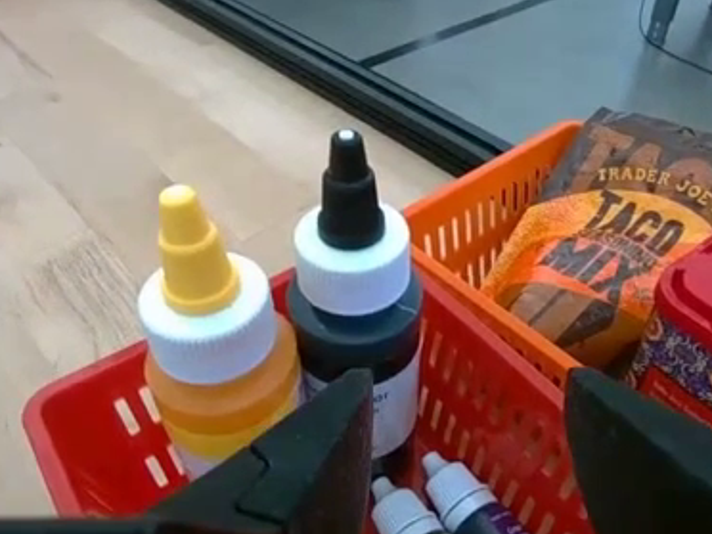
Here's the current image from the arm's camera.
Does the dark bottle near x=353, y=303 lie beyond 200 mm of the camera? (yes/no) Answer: no
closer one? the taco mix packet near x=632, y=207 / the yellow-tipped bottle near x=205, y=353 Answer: the yellow-tipped bottle
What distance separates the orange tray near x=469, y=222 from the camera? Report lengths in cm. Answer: around 23.2 cm
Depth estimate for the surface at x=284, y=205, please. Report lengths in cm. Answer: around 31.1 cm
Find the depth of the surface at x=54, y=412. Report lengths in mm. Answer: around 161 mm
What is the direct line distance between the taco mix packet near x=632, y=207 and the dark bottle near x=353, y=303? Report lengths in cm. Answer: around 14.2 cm
